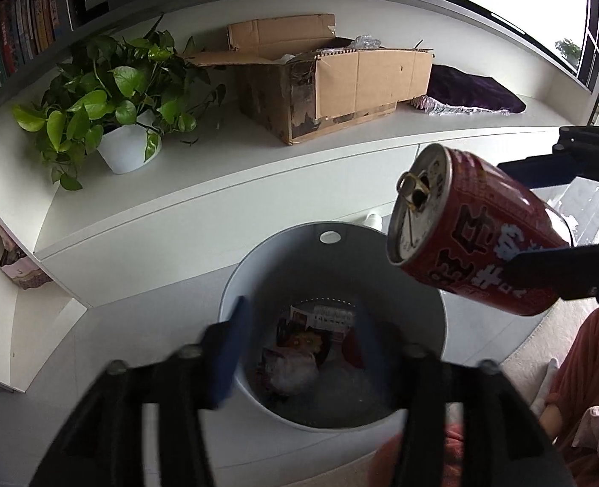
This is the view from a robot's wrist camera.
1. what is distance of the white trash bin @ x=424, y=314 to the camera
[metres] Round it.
That's 0.26 m.
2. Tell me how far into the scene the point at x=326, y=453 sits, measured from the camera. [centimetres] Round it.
It's about 35 cm away.
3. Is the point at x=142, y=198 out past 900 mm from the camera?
No.
